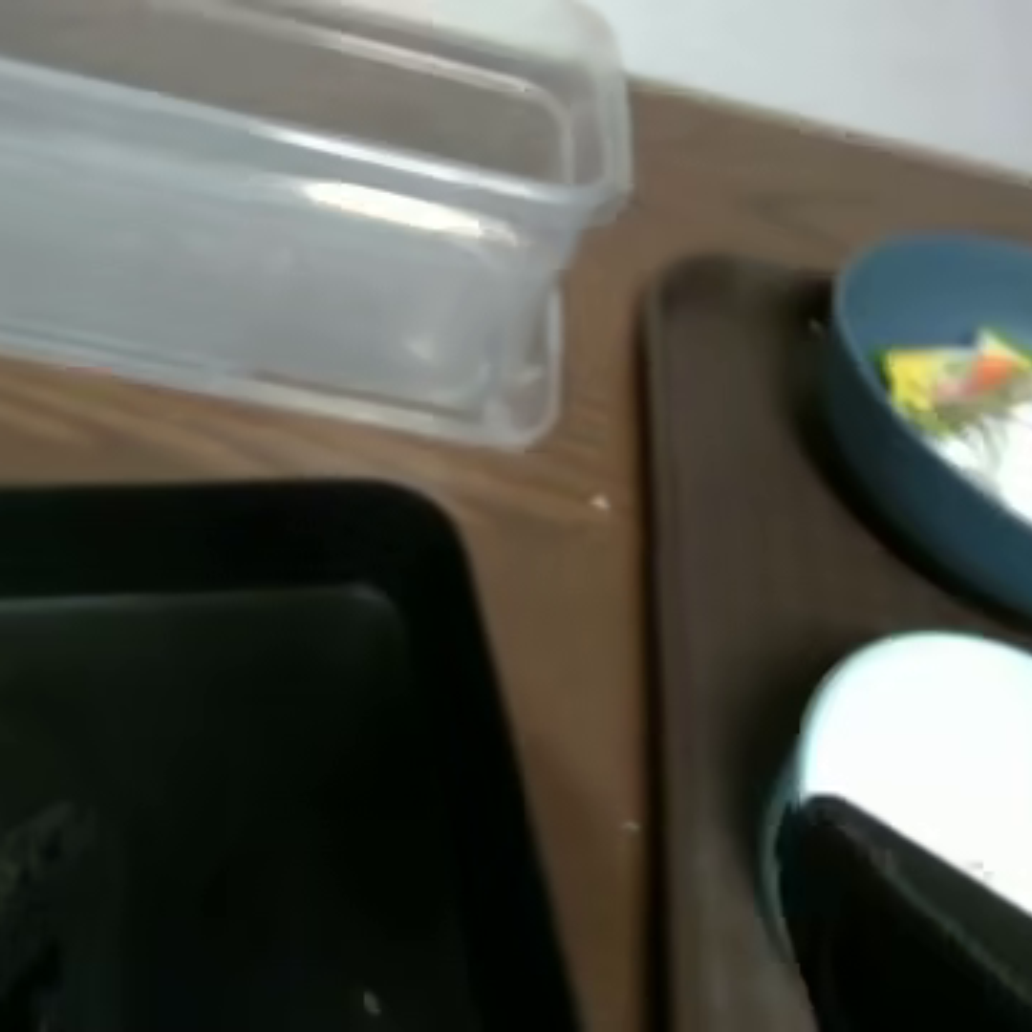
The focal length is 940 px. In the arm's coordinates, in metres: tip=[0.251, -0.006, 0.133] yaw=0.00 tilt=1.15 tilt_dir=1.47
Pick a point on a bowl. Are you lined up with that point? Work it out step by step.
Bowl: pixel (933, 288)
Spot straight below the gripper: below the picture
Error right in the picture ≈ 0.235 m
Error up in the picture ≈ 0.291 m
Picture right, in the arm's axes = (cos(yaw), sin(yaw)) = (cos(0.00), sin(0.00)) = (1.000, 0.000)
Picture up, in the arm's axes = (-sin(yaw), cos(yaw)) = (0.000, 1.000)
Move = error right × picture right + error up × picture up = 0.235 × (1.000, 0.000) + 0.291 × (0.000, 1.000) = (0.235, 0.291) m
Target = tip + move = (0.251, -0.006) + (0.235, 0.291) = (0.486, 0.285) m
Length of the move = √(0.235² + 0.291²) = 0.374 m
Lined up (within 0.02 m)? 0.374 ≥ 0.02, so no
